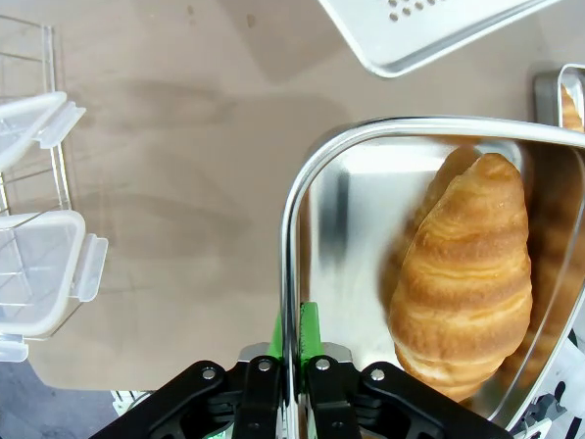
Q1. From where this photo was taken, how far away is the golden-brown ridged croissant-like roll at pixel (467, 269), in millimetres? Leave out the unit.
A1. 151

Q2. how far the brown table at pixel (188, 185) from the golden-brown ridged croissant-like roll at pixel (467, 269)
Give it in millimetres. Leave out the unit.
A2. 267

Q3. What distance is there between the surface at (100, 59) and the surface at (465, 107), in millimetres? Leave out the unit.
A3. 384

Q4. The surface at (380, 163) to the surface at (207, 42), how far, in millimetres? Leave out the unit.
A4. 228

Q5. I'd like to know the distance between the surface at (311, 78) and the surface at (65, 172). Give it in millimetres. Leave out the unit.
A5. 268

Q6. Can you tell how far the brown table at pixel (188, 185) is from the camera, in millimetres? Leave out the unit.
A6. 337

